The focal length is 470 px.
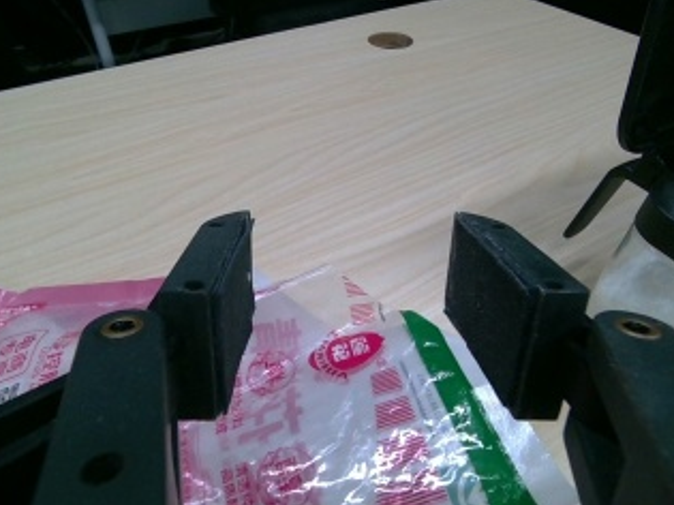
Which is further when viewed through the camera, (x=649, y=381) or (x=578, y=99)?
(x=578, y=99)

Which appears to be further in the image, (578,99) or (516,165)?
(578,99)

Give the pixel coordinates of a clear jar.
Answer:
(660, 283)

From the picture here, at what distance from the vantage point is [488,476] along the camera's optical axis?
14.0cm

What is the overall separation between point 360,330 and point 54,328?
14.1 centimetres

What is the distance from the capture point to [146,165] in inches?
13.14

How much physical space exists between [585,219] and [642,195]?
11.2 cm

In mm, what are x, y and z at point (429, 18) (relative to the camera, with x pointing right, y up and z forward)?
(111, 285, 565)

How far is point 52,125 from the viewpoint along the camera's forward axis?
37.0cm

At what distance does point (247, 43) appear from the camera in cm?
49.8

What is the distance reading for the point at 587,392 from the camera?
73 mm

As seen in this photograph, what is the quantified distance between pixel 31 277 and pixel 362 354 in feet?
0.66

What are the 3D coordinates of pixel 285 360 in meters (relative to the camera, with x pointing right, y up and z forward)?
(-0.021, -0.043, 0.186)

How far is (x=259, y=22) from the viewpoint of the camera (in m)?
1.11

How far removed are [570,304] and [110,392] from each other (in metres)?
0.07

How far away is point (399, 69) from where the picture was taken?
0.46 m

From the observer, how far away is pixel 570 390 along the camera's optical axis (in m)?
0.08
